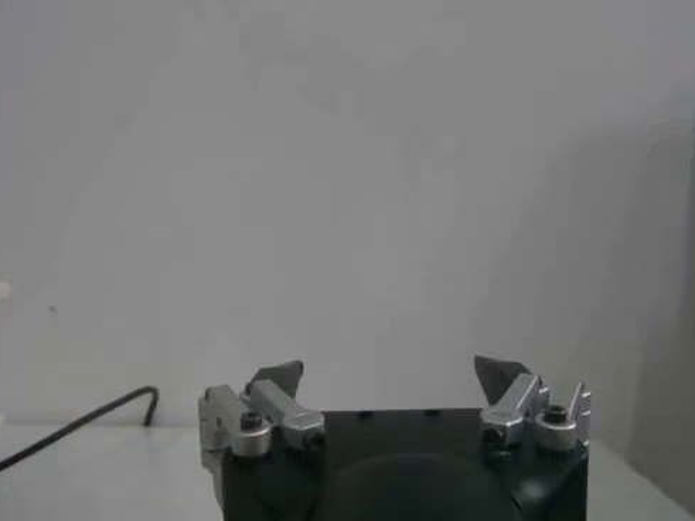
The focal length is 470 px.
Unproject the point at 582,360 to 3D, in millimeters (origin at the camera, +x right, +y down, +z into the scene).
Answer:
(284, 120, 541)

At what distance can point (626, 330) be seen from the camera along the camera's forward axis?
53.9 centimetres

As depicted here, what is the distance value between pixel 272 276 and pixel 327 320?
8.1 centimetres

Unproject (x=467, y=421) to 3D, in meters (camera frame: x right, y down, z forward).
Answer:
(0.043, 0.058, 0.164)

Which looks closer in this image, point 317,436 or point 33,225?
point 317,436

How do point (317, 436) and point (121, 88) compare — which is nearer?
point (317, 436)

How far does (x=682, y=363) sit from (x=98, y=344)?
2.288 feet

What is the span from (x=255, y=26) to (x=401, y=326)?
0.38 meters

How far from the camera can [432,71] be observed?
53.2cm

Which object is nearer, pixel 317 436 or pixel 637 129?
pixel 317 436

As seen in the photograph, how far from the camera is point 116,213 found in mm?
543

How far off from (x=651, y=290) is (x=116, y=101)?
66.0 centimetres

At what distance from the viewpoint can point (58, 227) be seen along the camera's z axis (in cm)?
54.5

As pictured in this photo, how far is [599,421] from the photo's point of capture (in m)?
0.54

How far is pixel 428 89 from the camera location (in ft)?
1.75

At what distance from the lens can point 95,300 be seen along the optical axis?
549mm

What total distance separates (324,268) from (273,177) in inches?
4.64

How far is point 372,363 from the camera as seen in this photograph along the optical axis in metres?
0.55

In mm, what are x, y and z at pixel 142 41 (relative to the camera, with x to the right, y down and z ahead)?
(-227, -242, 534)

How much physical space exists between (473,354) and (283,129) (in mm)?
341

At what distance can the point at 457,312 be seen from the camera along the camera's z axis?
0.54 m
